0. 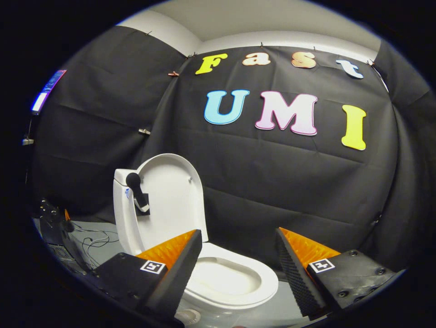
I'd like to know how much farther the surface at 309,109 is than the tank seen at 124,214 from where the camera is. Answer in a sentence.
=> The depth offset of the surface at 309,109 relative to the tank seen at 124,214 is 35.4cm.
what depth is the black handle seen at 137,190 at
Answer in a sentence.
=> Measured from the camera, the black handle seen at 137,190 is 34.0cm away.
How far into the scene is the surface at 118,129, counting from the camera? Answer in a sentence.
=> From the viewpoint of this photo, the surface at 118,129 is 94.4cm away.
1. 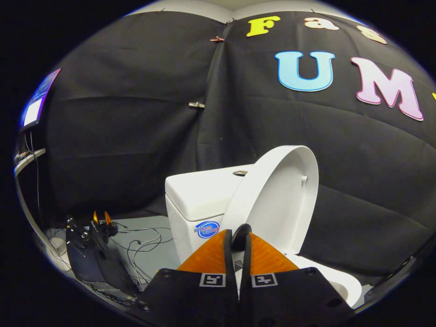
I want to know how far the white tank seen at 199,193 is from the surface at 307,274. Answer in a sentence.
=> As the crow flies, the white tank seen at 199,193 to the surface at 307,274 is 18.5cm.
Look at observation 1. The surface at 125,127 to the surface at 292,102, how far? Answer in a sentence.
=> As the crow flies, the surface at 125,127 to the surface at 292,102 is 91.3cm.
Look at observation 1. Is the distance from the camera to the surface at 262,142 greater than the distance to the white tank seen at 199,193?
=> yep
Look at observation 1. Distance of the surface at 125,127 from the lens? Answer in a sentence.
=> The z-distance from the camera to the surface at 125,127 is 75.3cm.
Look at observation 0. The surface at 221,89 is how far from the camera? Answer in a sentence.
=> The surface at 221,89 lies at roughly 103.5cm from the camera.
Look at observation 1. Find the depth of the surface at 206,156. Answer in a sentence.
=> The surface at 206,156 appears at a camera distance of 110.0cm.
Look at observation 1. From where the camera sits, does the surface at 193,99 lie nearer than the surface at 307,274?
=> nope
